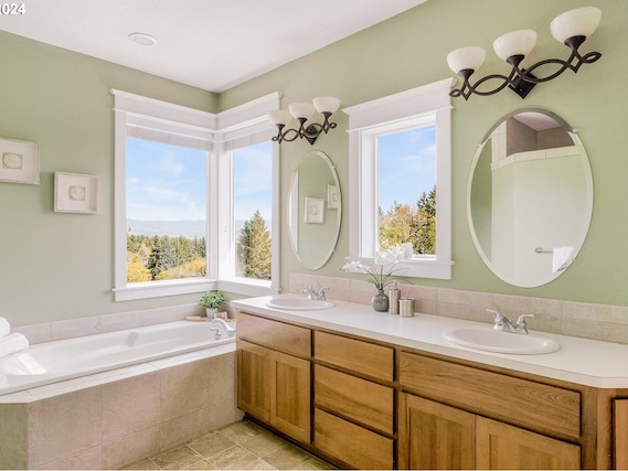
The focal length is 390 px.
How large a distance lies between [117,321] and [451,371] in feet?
9.25

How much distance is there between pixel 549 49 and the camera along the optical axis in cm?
190

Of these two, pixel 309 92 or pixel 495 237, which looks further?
pixel 309 92

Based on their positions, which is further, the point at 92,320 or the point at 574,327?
the point at 92,320

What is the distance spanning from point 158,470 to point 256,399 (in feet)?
2.23

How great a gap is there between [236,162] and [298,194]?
43.5 inches

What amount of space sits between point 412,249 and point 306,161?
1200 millimetres

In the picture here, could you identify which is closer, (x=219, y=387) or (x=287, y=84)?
(x=219, y=387)

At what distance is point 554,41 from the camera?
6.17 feet

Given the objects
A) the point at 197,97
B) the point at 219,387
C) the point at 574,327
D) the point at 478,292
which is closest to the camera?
the point at 574,327

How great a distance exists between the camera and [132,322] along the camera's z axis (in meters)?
3.44

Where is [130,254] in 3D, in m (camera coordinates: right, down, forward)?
(-1.63, 0.17, 3.54)

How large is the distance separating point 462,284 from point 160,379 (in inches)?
77.1

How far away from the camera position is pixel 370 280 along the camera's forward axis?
268cm

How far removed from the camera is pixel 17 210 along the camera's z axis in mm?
2900

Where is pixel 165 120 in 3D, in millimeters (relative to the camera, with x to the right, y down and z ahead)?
(-1370, -1059, 3652)

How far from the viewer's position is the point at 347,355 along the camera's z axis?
6.83 ft

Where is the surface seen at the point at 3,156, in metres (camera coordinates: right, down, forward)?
(-2.17, -0.56, 2.82)

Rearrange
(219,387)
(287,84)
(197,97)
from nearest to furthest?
(219,387) → (287,84) → (197,97)

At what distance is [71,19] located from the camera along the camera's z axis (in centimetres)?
267

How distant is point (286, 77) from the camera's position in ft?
10.8

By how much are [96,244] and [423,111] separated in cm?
274

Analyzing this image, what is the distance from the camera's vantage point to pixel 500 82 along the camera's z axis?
208 centimetres
